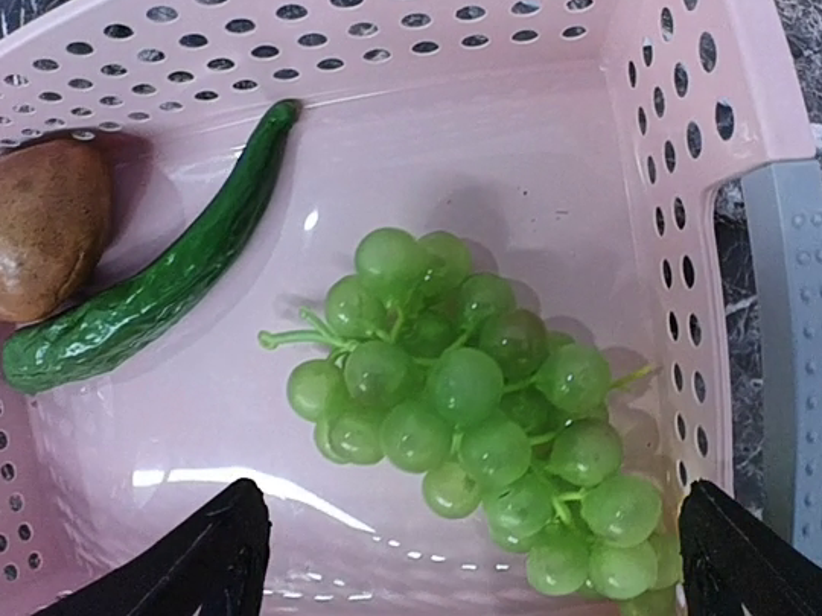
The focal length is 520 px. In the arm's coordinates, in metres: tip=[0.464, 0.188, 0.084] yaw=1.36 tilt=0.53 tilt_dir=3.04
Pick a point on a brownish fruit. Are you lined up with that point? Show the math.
Brownish fruit: pixel (55, 183)
Where the gripper would land: (482, 474)
Offset right in the picture: about -0.139 m
Offset up in the picture: about 0.079 m
Picture right, in the arm's axes = (cos(yaw), sin(yaw)) = (cos(1.36), sin(1.36)) = (0.209, 0.978)
Picture up, in the arm's axes = (-sin(yaw), cos(yaw)) = (-0.978, 0.209)
Move = offset right * picture right + offset up * picture up = -0.139 * (0.209, 0.978) + 0.079 * (-0.978, 0.209) = (-0.106, -0.119) m
Target = tip + move = (0.464, 0.188) + (-0.106, -0.119) = (0.358, 0.069) m
Distance to move = sqrt((-0.106)^2 + (-0.119)^2) = 0.159 m
Lined up (within 0.02 m)? 0.159 >= 0.02, so no
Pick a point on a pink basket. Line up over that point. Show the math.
Pink basket: pixel (536, 72)
Where the gripper would land: (482, 474)
Offset right in the picture: about 0.017 m
Offset up in the picture: about 0.115 m
Picture right, in the arm's axes = (cos(yaw), sin(yaw)) = (cos(1.36), sin(1.36)) = (0.209, 0.978)
Picture up, in the arm's axes = (-sin(yaw), cos(yaw)) = (-0.978, 0.209)
Move = offset right * picture right + offset up * picture up = 0.017 * (0.209, 0.978) + 0.115 * (-0.978, 0.209) = (-0.109, 0.041) m
Target = tip + move = (0.464, 0.188) + (-0.109, 0.041) = (0.355, 0.229) m
Distance to move = sqrt((-0.109)^2 + 0.041^2) = 0.116 m
Already lined up (within 0.02 m)? 0.116 >= 0.02, so no
